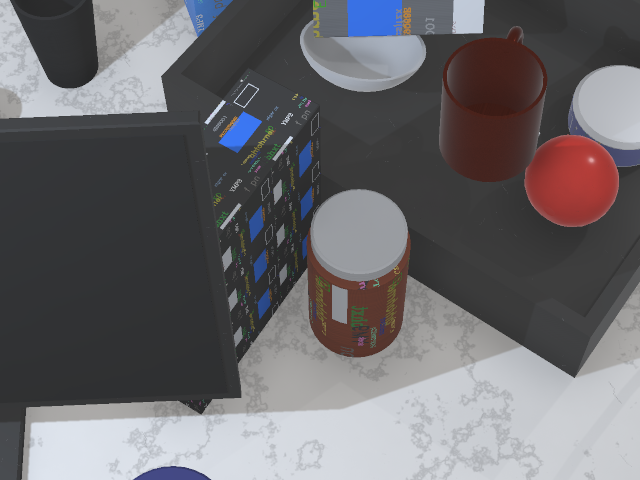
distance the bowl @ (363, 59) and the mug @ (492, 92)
About 12.0 cm
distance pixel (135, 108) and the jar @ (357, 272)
About 33.1 cm
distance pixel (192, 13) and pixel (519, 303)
About 40.3 cm
